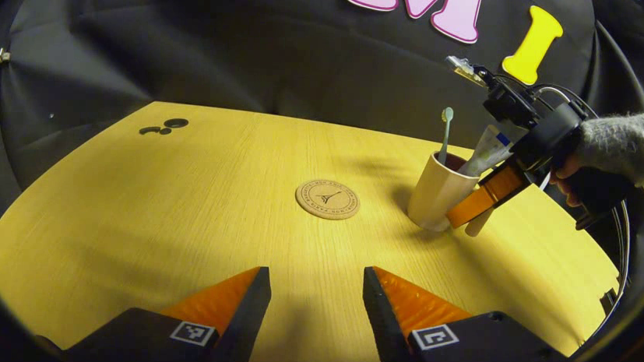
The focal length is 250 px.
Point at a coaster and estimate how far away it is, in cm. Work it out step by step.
Location: (327, 199)
Opposite edges: (298, 188), (357, 210)
Size in pixels = sqrt((357 - 298)^2 + (210 - 188)^2) = 63 px
Actual size: about 8.9 cm
Depth = focal length * actual size / size in pixels = 250 * 8.9 / 63 = 35.3 cm
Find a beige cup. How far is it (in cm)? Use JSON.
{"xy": [441, 189], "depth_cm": 29.3}
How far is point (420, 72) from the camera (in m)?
0.54
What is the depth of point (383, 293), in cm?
11.1
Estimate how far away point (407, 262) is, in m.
0.25
